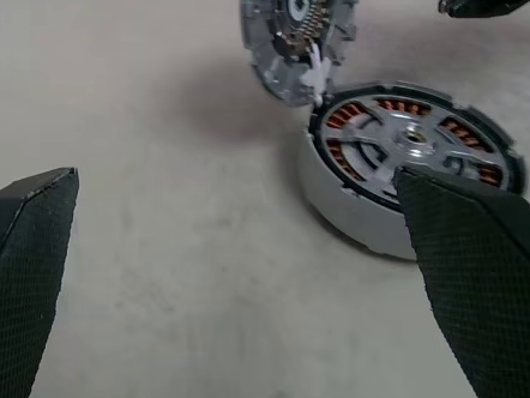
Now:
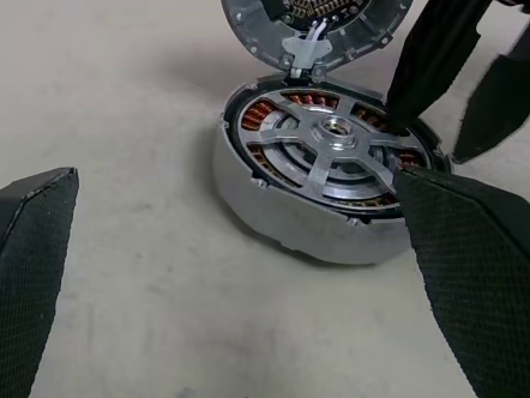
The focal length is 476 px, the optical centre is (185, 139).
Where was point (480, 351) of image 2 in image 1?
on the gripper
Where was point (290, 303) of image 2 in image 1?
[374, 306]
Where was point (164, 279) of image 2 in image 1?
[247, 286]
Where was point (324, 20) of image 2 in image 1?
moved
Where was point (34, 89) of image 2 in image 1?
[98, 97]
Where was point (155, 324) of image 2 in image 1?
[243, 330]
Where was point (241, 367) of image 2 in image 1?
[332, 372]
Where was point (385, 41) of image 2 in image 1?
moved
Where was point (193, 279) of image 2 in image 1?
[275, 285]
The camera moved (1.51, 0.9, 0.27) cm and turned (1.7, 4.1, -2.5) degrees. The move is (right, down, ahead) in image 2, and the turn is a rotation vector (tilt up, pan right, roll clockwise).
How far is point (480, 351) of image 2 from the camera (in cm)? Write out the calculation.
In image 1: it moves with the camera, so can't triangulate
Depth ~ 7.3 cm
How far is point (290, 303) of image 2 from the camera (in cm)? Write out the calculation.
In image 1: (374, 306)
Lens distortion: small
With the camera's turn undone = (374, 306) rotated by (-1.7, -4.1, 2.5) degrees = (330, 325)
Shift in x = 330 - 290 = 40 px
Pixels from centre = 330 - 185 = 145 px
Depth = (focal length * move right - pixels from centre * move ahead) / shift = (476 * 1.51 - 145 * 0.27) / 40 = (718.76 - 39.15) / 40 = 679.61 / 40 = 17.0 cm
